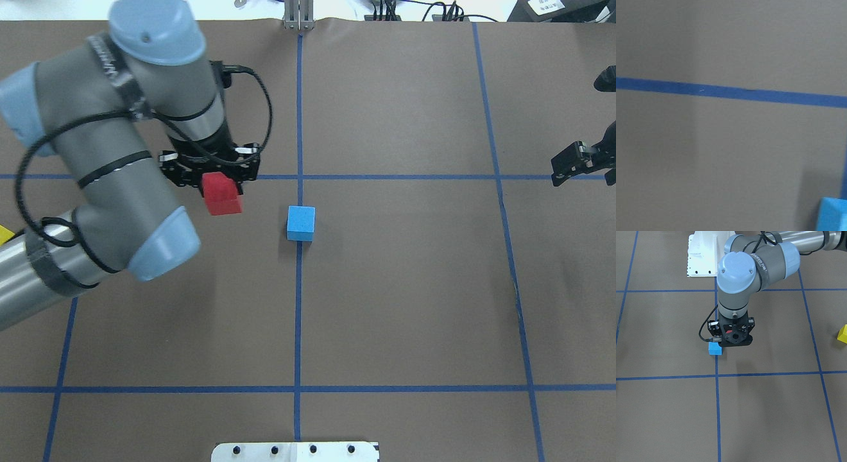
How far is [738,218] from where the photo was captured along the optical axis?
11.98 inches

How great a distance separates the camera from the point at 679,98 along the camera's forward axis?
299 mm

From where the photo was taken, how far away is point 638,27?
0.971 ft

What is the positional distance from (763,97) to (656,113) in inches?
3.71

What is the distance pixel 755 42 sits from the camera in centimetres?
30.1

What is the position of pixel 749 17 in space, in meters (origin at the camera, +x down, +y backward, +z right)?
(-0.084, -0.300, 0.015)

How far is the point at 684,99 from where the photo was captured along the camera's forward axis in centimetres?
30.0

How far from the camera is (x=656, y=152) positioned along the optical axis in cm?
30.0

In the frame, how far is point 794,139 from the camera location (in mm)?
304

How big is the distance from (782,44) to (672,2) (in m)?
0.101

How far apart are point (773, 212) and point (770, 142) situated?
0.062 m

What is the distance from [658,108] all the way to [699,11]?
9.1cm

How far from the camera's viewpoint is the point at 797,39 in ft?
0.990

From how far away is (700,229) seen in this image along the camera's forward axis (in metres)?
0.303

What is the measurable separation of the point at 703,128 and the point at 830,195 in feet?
0.419

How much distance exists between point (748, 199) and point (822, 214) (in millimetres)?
65

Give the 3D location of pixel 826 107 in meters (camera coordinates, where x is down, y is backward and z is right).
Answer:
(-0.007, -0.304, 0.083)

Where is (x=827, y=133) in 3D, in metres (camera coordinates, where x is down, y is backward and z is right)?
(0.016, -0.305, 0.084)
